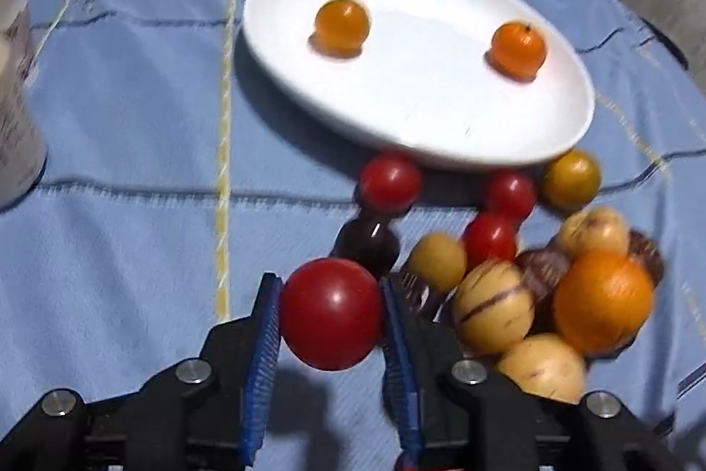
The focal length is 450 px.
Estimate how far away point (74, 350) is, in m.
0.16
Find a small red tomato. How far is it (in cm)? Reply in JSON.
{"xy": [329, 304], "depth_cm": 10.8}
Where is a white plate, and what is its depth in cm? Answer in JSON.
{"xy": [422, 91], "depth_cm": 29.1}
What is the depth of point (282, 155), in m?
0.24
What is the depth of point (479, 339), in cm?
16.9
